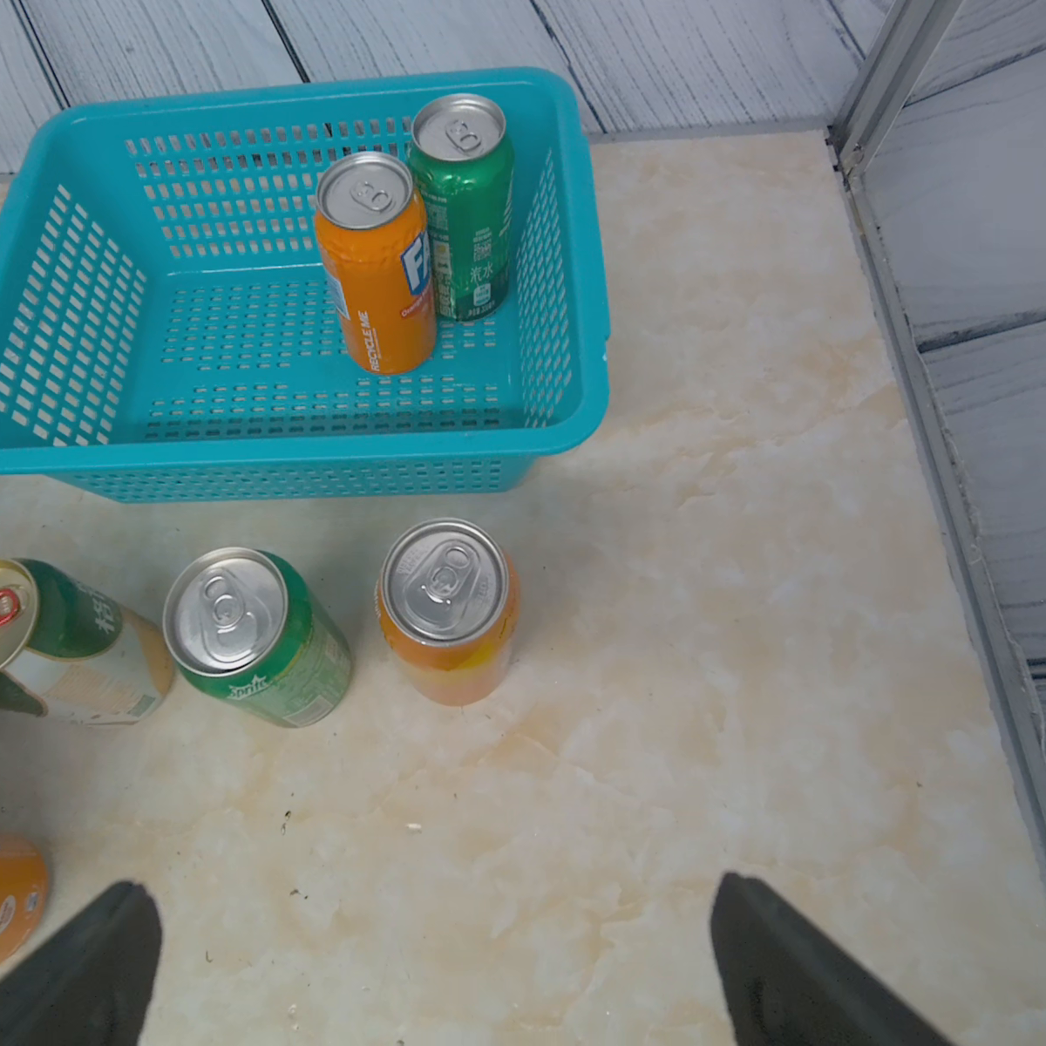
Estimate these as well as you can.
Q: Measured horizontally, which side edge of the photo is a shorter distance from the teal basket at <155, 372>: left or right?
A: left
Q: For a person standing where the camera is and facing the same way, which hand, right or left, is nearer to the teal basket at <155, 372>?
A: left
